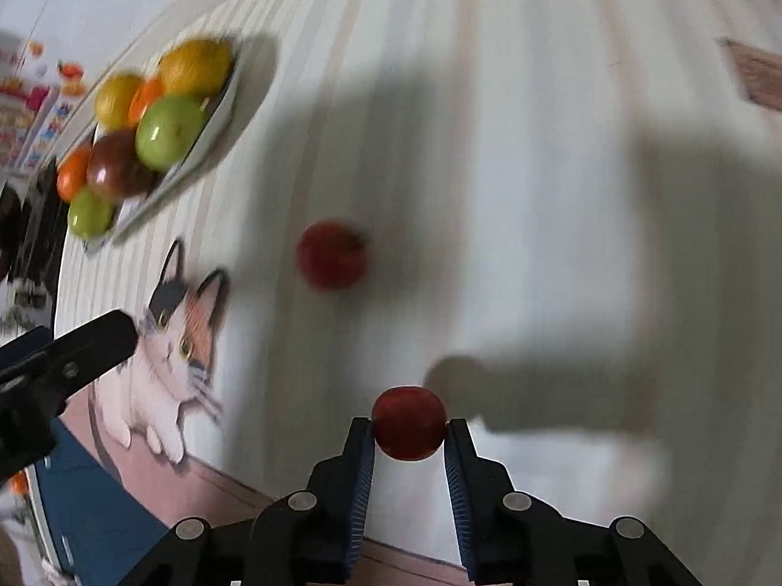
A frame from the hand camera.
Advising a photographer using on-camera flash on two matching objects: which risks being underexposed, the small red fruit @ x=408, y=416 or the brown fruit @ x=114, y=172?
1. the brown fruit
2. the small red fruit
Answer: 1
If a depth image from this camera shows near things brighter, would the small red fruit @ x=408, y=416 appear brighter than the brown fruit @ x=114, y=172?
1. yes
2. no
Answer: 1
If you numbered the brown fruit @ x=114, y=172 and the small red fruit @ x=408, y=416 from right to left, which would get number 1: the small red fruit @ x=408, y=416 or the brown fruit @ x=114, y=172?
1. the small red fruit
2. the brown fruit
Answer: 1
Which direction, right or left, must x grow across the image so that the brown fruit @ x=114, y=172 gets a larger x than the small red fruit @ x=408, y=416?
1. left
2. right
Answer: 1
After mirroring the image left-to-right, which would appear higher, the brown fruit @ x=114, y=172 or the small red fruit @ x=408, y=416?
1. the small red fruit
2. the brown fruit
Answer: 2
